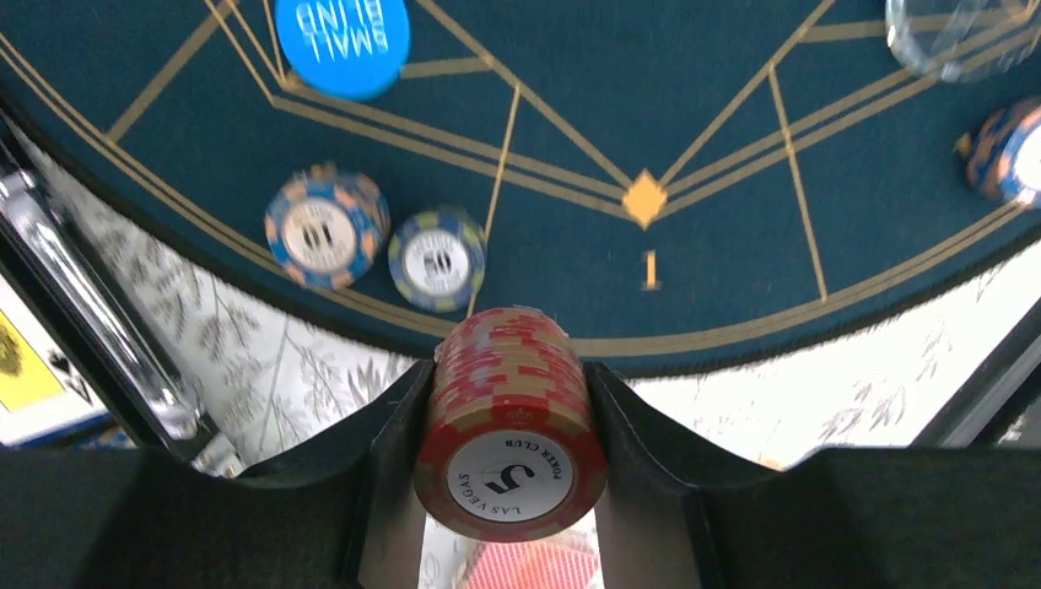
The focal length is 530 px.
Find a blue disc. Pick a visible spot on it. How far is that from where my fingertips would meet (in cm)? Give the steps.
Where the fingertips would meet: pixel (515, 366), depth ≈ 14.9 cm
Blue disc: pixel (345, 37), depth ≈ 20.0 cm
Forward = object depth − fingertip depth = 20.0 − 14.9 = 5.1 cm
Right of the fingertips ≈ -6.6 cm
Down from the fingertips ≈ -11.9 cm
Straight-line distance = √(forward² + right² + down²) = √(5.1² + (-6.6)² + (-11.9)²) = 14.5 cm
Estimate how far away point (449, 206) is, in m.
0.230
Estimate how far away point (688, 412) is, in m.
0.274
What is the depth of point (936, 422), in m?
0.279
